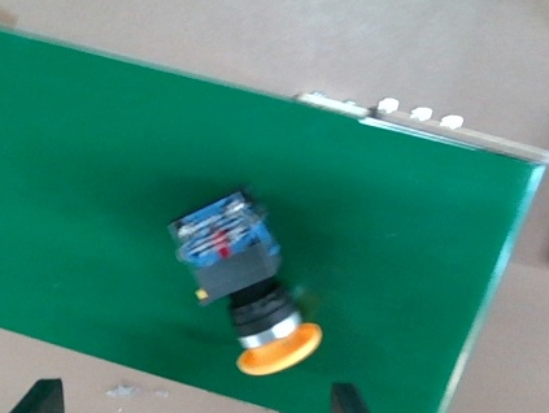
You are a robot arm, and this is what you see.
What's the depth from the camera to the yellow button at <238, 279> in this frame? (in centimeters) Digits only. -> 21.1
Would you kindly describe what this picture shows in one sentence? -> A push button with an orange cap and a blue and grey body lies on a green board, which rests on a beige surface.
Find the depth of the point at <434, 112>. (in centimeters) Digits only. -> 28.6
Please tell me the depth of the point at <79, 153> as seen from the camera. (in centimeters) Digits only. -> 22.9
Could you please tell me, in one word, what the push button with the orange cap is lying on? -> Board
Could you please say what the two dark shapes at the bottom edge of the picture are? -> Gripper fingertips
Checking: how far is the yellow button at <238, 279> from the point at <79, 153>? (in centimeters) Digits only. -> 9.6
